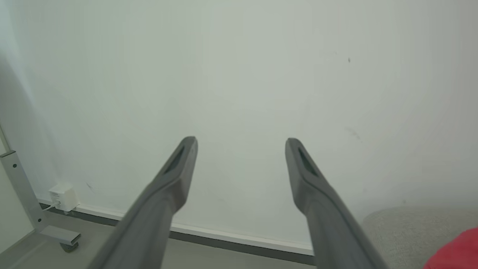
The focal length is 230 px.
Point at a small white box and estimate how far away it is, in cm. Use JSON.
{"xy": [62, 193], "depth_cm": 85.3}
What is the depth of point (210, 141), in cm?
62.4
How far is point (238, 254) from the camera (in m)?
0.73
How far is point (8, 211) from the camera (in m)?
0.70
